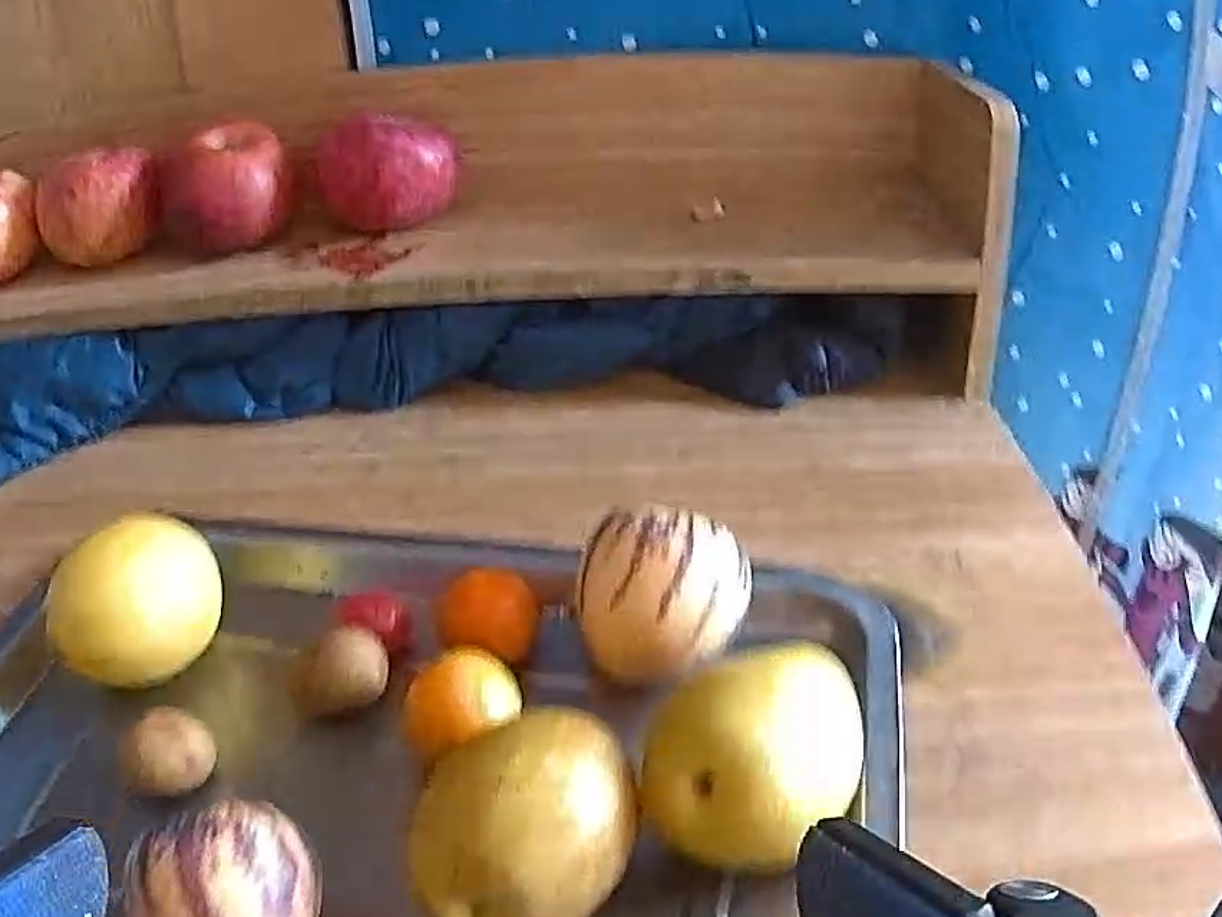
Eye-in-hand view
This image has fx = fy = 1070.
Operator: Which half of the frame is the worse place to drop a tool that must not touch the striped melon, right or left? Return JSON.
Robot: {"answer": "left"}
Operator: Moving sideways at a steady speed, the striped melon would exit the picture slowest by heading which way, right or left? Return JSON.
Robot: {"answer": "right"}
